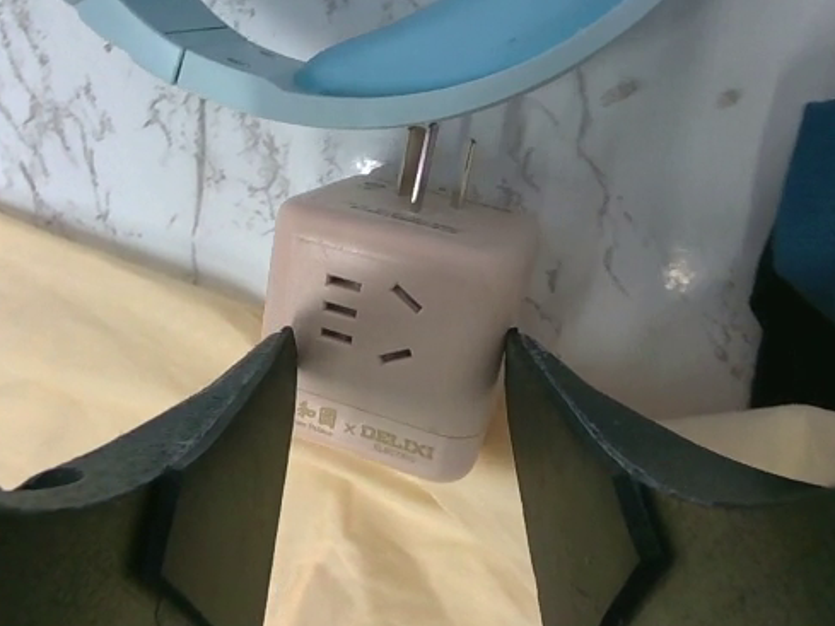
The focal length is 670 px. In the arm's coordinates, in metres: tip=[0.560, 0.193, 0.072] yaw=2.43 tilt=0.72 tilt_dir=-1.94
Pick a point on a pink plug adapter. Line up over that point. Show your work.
Pink plug adapter: at (398, 282)
Spot straight below the gripper: (399, 350)
Error right in the picture ≈ 0.002 m
Error up in the picture ≈ 0.018 m
Picture right, in the arm's axes = (cos(yaw), sin(yaw)) = (cos(2.43), sin(2.43)) = (-0.757, 0.653)
Picture up, in the arm's axes = (-sin(yaw), cos(yaw)) = (-0.653, -0.757)
Move = error right × picture right + error up × picture up = 0.002 × (-0.757, 0.653) + 0.018 × (-0.653, -0.757) = (-0.013, -0.012) m
Target = tip + move = (0.560, 0.193) + (-0.013, -0.012) = (0.547, 0.181) m
Distance to move = √((-0.013)² + (-0.012)²) = 0.018 m
Lined up to begin with (within 0.02 m)? 0.018 < 0.02, so yes
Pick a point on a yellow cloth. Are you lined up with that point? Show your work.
Yellow cloth: at (23, 345)
Spot straight below the gripper: (399, 350)
Error right in the picture ≈ -0.169 m
Error up in the picture ≈ -0.032 m
Picture right, in the arm's axes = (cos(yaw), sin(yaw)) = (cos(2.43), sin(2.43)) = (-0.757, 0.653)
Picture up, in the arm's axes = (-sin(yaw), cos(yaw)) = (-0.653, -0.757)
Move = error right × picture right + error up × picture up = -0.169 × (-0.757, 0.653) + (-0.032) × (-0.653, -0.757) = (0.149, -0.086) m
Target = tip + move = (0.560, 0.193) + (0.149, -0.086) = (0.709, 0.107) m
Distance to move = √(0.149² + (-0.086)²) = 0.172 m
Lined up (within 0.02 m)? 0.172 ≥ 0.02, so no
